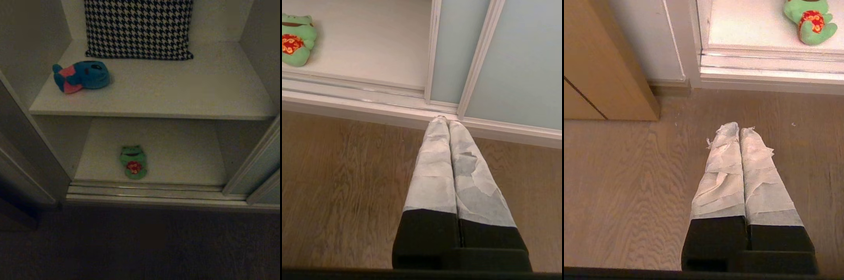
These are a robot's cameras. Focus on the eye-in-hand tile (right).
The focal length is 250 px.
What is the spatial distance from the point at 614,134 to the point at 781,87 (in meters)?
0.521

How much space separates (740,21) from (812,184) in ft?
1.733

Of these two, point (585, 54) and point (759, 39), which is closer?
point (585, 54)

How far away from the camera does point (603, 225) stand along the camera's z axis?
2.215ft

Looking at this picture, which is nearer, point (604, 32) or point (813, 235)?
point (604, 32)

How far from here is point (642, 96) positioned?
61.3cm

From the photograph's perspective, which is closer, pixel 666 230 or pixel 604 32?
pixel 604 32

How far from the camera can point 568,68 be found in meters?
0.518

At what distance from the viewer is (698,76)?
75.0 cm

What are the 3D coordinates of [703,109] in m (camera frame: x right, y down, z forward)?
(-0.001, -0.093, 0.771)

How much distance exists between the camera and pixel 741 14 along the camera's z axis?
0.784 meters

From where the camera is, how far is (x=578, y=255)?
25.77 inches

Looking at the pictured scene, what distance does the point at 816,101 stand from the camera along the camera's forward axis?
2.483 feet

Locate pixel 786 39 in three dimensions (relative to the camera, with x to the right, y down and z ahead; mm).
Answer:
(244, -299, 743)

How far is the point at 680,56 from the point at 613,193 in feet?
1.339

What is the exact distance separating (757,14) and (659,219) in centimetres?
67.0

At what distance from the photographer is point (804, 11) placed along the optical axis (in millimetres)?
692

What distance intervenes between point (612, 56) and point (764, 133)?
17.50 inches

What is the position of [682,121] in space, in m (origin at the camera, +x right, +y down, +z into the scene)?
(-0.065, -0.056, 0.762)

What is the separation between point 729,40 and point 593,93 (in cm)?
41.7

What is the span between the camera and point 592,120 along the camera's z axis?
78.1cm
